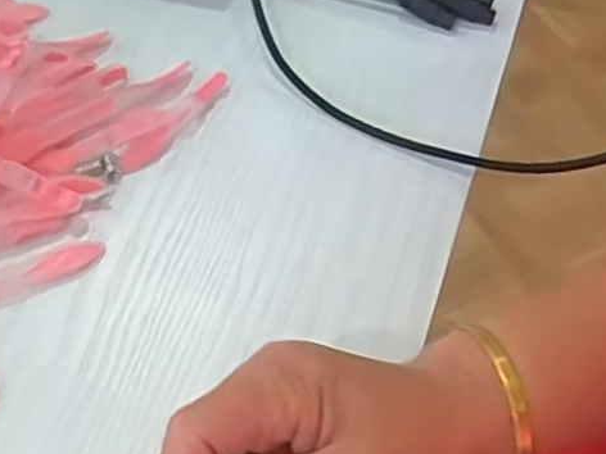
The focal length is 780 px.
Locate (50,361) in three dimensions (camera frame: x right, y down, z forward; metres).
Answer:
(-0.114, 0.061, 0.341)

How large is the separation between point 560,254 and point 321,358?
3.659ft

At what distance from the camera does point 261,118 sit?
1.409 feet

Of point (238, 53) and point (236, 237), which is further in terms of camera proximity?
point (238, 53)

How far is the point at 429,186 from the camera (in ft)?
1.346

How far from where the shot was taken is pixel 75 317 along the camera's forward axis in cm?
35.4

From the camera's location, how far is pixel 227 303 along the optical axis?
1.197 ft

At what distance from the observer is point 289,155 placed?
41.7 cm

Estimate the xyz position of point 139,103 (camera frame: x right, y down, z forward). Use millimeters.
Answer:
(-89, -67, 418)

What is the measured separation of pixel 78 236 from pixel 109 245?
0.057ft

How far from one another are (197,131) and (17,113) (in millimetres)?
96

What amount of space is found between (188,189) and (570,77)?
1.322 m

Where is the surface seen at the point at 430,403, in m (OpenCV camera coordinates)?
(0.040, 0.057, 0.259)

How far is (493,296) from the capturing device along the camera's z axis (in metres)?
1.246

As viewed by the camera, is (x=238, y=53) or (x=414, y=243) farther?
(x=238, y=53)

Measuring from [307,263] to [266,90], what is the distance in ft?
0.372

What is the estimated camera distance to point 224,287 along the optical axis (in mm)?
370

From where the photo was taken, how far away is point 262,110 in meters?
0.432

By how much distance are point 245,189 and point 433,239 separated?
0.096 metres

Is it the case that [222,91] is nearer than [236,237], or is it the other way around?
[236,237]

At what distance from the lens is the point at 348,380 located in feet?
0.827
